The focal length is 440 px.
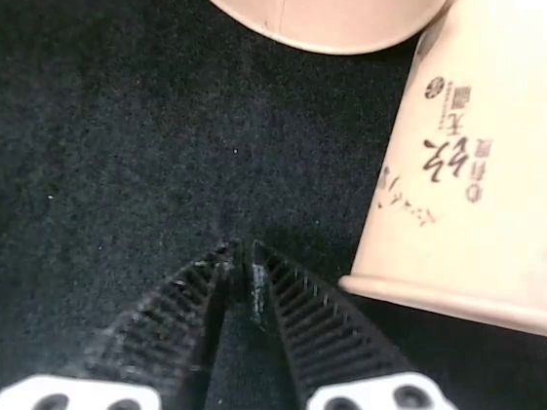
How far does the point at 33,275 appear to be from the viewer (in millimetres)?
162

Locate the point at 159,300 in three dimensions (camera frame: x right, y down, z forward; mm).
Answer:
(-28, 23, 108)

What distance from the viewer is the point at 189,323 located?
10.1 cm

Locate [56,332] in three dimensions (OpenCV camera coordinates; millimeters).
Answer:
(-77, 45, 159)

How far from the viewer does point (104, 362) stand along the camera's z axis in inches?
3.48

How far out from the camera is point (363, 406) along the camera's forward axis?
0.07 metres

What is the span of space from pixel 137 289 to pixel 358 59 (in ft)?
0.40

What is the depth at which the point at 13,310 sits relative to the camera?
0.529ft

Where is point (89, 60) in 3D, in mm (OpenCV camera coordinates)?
(-70, -55, 168)

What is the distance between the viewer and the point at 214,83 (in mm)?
171

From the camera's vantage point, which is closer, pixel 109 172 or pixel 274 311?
pixel 274 311

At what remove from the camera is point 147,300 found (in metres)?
0.11

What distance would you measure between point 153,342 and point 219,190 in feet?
0.27

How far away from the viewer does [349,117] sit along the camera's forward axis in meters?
0.17

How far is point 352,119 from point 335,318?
96 mm

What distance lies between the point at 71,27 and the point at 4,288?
0.10 meters

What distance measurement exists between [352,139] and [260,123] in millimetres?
37

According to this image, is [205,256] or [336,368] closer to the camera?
[336,368]

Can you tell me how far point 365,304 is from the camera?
6.10 inches

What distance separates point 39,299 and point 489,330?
16.8cm

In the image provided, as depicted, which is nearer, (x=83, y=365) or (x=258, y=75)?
(x=83, y=365)
